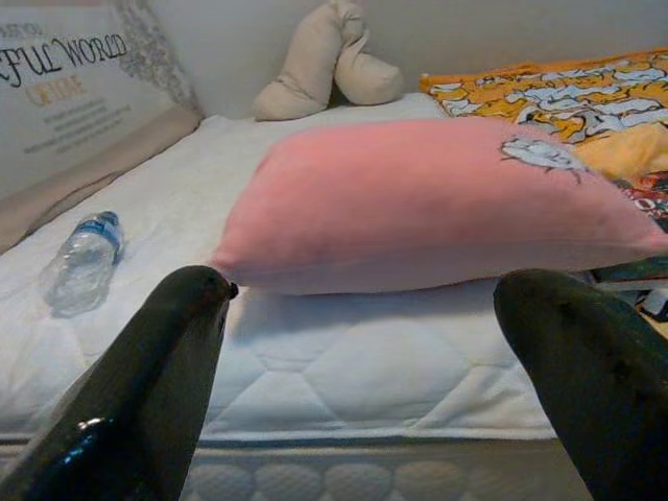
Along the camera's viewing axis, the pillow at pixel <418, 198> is 12.9 in out.
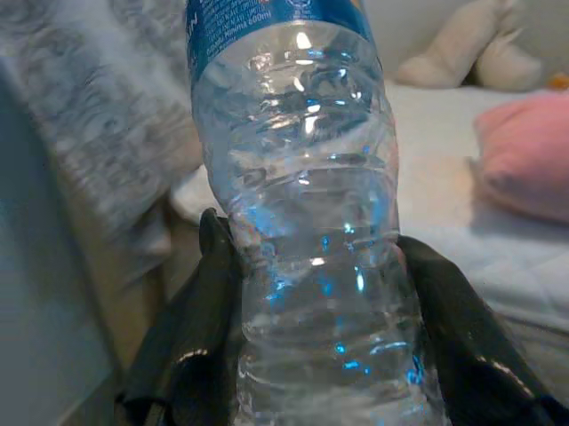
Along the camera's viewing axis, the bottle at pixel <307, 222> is 2.9 in out.
